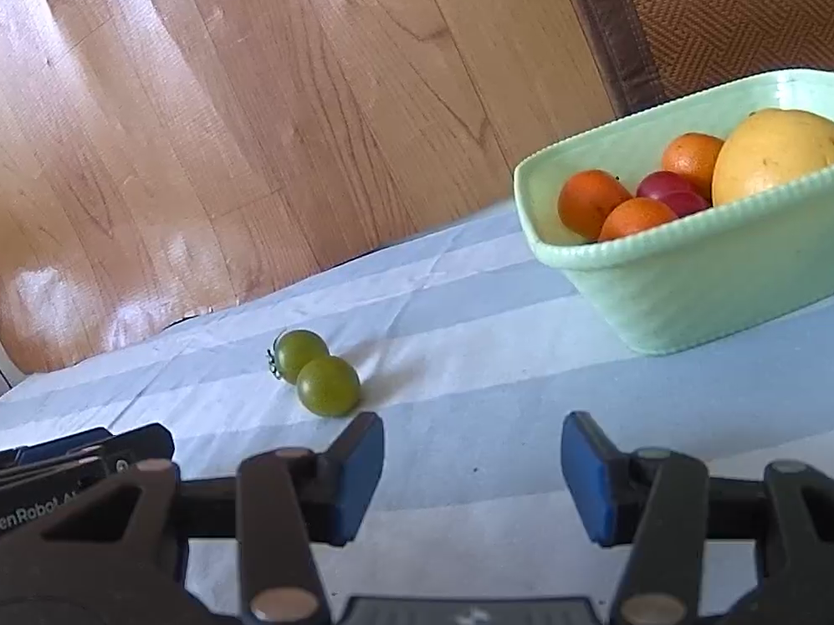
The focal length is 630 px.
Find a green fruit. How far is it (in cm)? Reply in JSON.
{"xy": [326, 385], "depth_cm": 25.7}
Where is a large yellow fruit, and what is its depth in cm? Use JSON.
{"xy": [773, 147], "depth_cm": 18.9}
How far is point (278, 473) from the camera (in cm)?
8.7
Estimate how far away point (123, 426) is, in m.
0.355
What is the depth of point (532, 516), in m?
0.171
